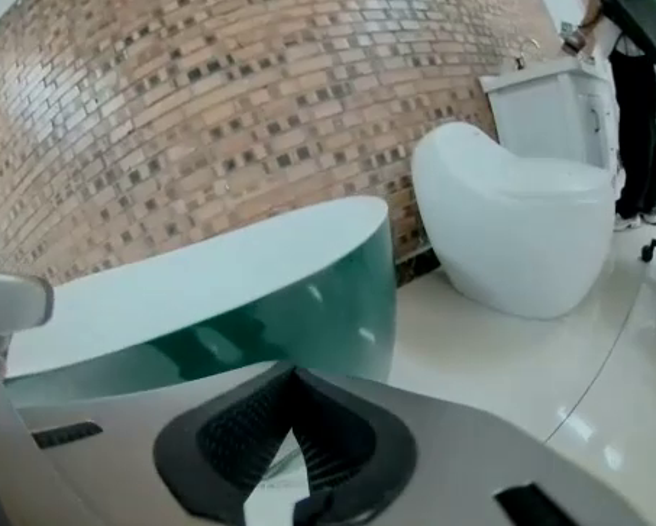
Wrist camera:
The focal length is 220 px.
<question>Camera distance of the spot at (x=309, y=63) in mm? Answer in a sentence.</question>
<answer>The camera is 632 millimetres from the spot at (x=309, y=63).</answer>
<question>Is the spot at (x=149, y=228) located more distant from the camera compared to the spot at (x=456, y=305)?</question>
<answer>Nope</answer>
<question>In this photo, does the spot at (x=397, y=328) lie less than 500 millimetres from the point the shot was taken from?</question>
<answer>Nope</answer>
<question>Estimate the real-world distance between the spot at (x=449, y=76) and the spot at (x=309, y=63). I need it in mm. Answer in a sentence.</question>
<answer>The distance is about 687 millimetres.</answer>
<question>distance camera the spot at (x=355, y=135)
I need it in mm. Tell me briefly.</question>
<answer>Around 776 millimetres.</answer>
